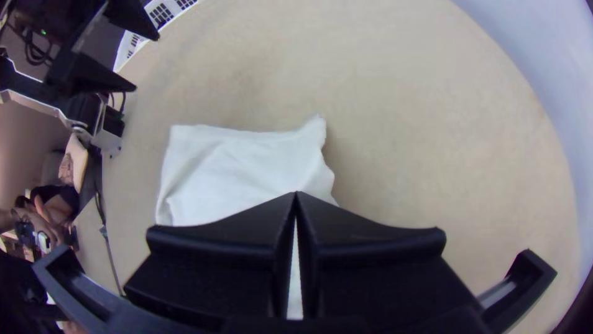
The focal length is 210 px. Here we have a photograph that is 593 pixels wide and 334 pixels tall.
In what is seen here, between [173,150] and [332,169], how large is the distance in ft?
0.490

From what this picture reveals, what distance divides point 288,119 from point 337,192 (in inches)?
3.69

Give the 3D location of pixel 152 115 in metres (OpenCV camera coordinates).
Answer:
(-0.249, -0.080, 0.300)

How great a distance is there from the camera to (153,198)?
259mm

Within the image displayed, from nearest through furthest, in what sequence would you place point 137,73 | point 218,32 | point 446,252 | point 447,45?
point 446,252, point 447,45, point 218,32, point 137,73

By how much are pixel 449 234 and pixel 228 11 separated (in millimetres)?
484

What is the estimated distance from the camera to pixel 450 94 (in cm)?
18.3

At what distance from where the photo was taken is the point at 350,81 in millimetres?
218

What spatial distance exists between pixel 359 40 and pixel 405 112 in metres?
0.112

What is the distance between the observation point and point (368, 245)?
0.131 feet

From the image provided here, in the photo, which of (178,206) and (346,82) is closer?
(178,206)

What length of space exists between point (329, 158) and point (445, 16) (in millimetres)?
286

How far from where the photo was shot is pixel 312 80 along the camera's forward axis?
23.0cm

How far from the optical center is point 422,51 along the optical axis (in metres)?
0.201

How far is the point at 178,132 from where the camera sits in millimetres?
176

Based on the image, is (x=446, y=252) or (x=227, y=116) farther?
(x=227, y=116)

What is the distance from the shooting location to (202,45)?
306mm

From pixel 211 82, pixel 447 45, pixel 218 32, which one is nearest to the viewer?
pixel 447 45

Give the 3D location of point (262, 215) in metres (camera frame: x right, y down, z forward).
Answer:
(-0.011, 0.017, 0.070)

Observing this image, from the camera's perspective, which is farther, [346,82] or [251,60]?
[251,60]

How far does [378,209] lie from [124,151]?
16.62 inches

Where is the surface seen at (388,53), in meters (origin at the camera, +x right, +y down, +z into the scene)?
(0.111, -0.133, 0.212)

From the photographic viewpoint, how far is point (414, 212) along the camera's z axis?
173 millimetres
